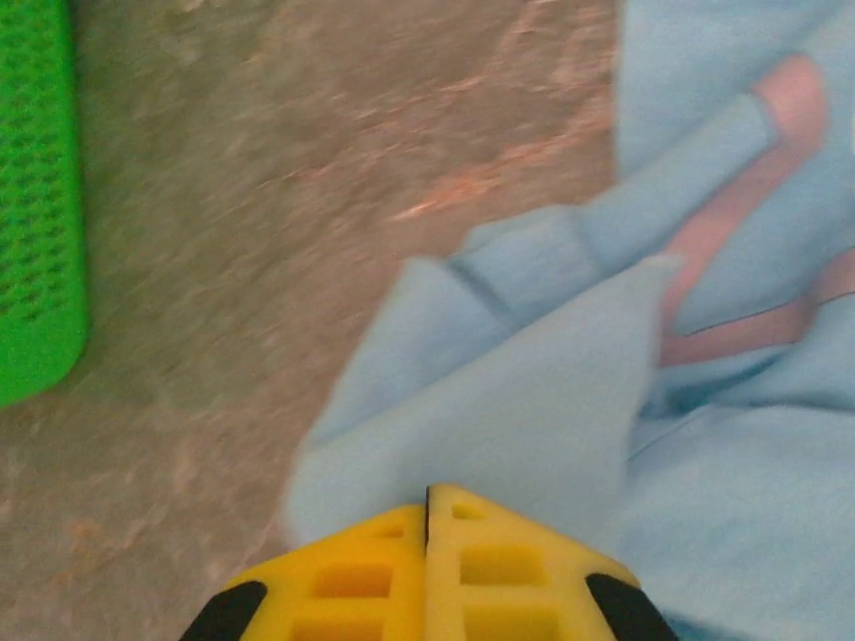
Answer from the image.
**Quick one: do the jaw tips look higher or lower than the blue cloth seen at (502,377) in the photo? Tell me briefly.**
The jaw tips are lower in the photo.

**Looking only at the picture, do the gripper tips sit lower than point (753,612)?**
No.

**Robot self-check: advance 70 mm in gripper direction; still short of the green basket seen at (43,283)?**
yes

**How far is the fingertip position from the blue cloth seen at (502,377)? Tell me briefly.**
About 40 mm.

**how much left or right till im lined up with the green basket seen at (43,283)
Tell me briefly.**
Roughly 159 mm to the left for the green basket seen at (43,283).

